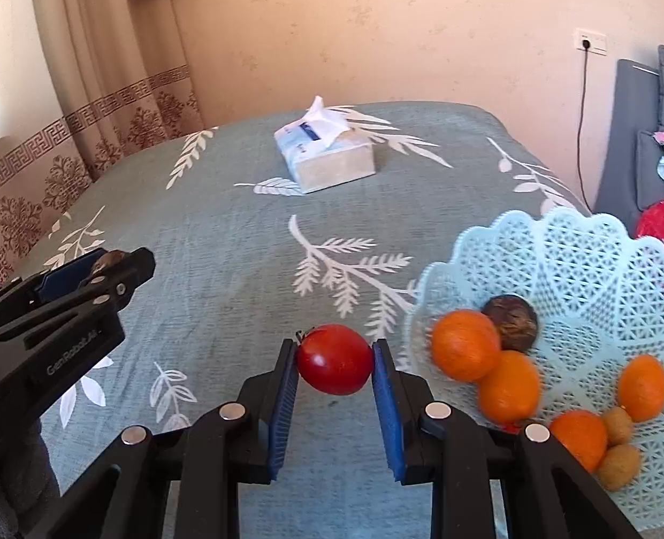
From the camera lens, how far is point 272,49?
93.4cm

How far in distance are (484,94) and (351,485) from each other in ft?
4.11

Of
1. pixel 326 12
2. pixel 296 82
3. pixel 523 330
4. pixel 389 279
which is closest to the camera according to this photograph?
pixel 523 330

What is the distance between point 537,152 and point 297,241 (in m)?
1.28

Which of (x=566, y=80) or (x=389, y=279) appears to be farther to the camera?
(x=566, y=80)

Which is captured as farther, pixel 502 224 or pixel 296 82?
pixel 296 82

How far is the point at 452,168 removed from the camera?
369 millimetres

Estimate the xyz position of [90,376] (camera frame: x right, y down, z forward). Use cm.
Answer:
(-21.3, 9.5, 22.3)

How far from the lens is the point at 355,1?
2.668 ft

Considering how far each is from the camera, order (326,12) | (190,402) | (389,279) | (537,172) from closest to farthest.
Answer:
(190,402) → (389,279) → (537,172) → (326,12)

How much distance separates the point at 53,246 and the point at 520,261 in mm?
608

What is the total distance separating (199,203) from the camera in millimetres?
392

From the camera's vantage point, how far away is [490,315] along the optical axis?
184mm

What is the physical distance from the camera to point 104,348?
4.03 inches

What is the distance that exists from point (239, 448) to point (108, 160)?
2.623 feet

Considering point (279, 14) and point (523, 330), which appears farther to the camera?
point (279, 14)

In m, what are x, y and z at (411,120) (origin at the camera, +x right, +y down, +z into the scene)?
(0.127, -0.238, 0.477)

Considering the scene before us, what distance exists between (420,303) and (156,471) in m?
0.15

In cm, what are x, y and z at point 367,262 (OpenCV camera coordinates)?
(3.0, -0.6, 27.6)

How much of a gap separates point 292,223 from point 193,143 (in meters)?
0.34

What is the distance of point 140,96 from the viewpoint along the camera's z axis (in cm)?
68.5

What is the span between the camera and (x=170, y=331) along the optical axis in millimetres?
251

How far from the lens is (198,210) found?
378mm
